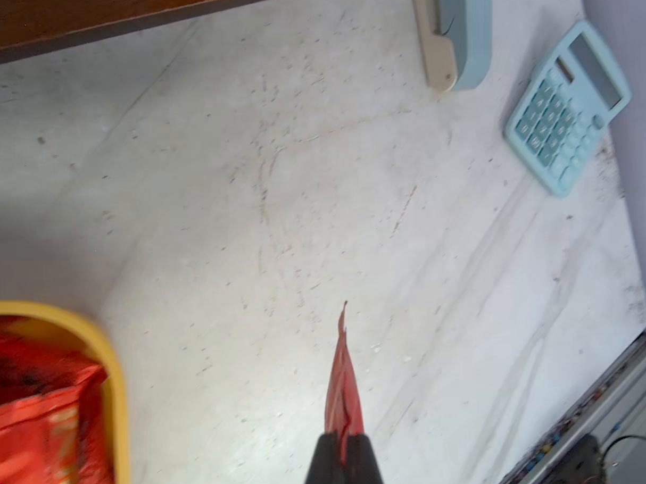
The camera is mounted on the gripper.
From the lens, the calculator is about 40.9 cm away.
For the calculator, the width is 15.6 cm.
